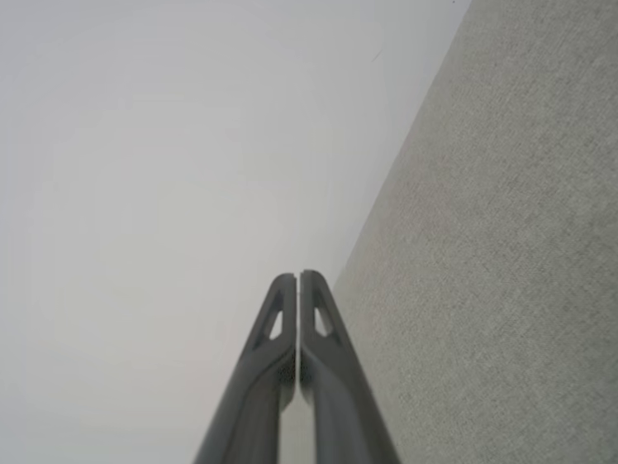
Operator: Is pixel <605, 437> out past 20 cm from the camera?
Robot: No.
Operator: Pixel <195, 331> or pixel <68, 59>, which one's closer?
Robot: pixel <68, 59>
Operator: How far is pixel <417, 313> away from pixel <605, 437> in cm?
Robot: 13.2
